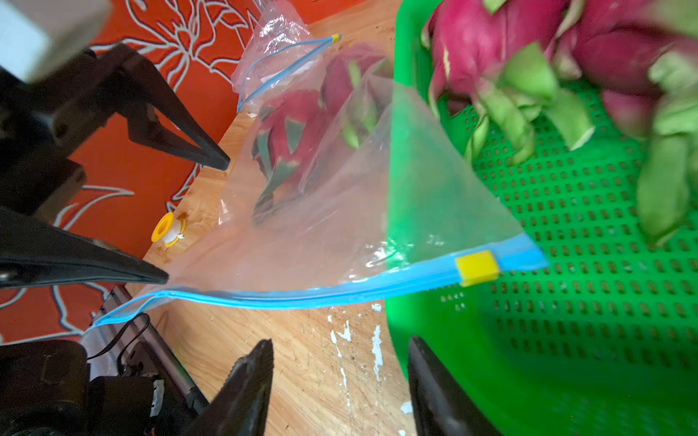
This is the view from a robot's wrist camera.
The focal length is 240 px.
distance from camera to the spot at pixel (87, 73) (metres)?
Approximately 0.158 m.
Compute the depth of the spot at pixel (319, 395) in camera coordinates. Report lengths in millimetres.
212 mm.
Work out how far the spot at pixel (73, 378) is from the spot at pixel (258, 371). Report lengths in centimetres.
It's about 28.1 cm.
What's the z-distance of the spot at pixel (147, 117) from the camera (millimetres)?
The depth is 195 mm.
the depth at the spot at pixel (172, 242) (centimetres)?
That's 46.3 cm.
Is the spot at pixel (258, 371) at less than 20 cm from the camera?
yes
